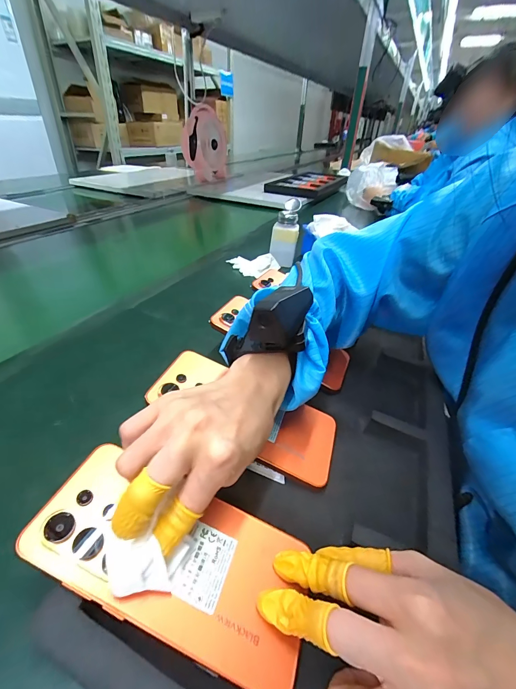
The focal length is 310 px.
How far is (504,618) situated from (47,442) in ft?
1.124

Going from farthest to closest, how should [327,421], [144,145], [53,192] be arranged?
1. [144,145]
2. [53,192]
3. [327,421]

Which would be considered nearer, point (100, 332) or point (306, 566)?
point (306, 566)

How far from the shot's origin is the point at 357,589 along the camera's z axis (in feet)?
0.554

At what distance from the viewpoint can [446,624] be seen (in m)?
0.146

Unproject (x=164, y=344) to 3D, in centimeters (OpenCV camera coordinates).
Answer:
(-12.2, 0.0, 40.0)

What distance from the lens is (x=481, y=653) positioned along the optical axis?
144 millimetres

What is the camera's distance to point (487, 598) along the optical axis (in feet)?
0.561

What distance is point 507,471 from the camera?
21.1 centimetres

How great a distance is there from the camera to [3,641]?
17.7 centimetres

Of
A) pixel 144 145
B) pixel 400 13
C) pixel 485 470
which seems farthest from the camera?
pixel 144 145

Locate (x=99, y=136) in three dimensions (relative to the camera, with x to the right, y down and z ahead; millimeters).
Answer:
(-1034, -1355, 1958)

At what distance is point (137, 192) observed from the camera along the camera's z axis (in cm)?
108.7

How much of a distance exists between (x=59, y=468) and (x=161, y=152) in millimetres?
2682

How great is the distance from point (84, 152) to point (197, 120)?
1.414 m

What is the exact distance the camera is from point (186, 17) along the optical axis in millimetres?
1085

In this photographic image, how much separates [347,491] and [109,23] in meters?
2.269

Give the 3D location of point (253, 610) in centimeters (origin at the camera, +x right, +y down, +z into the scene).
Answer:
(-0.3, 15.5, 18.6)

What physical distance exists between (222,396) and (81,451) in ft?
0.528

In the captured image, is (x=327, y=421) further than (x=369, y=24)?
No

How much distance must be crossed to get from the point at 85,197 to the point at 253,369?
1.232 metres

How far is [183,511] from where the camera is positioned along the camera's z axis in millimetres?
180

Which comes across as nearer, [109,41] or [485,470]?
[485,470]
